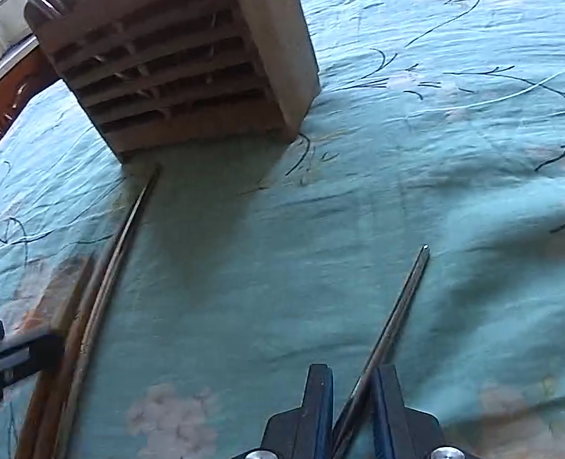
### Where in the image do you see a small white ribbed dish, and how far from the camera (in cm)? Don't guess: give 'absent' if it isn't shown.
absent

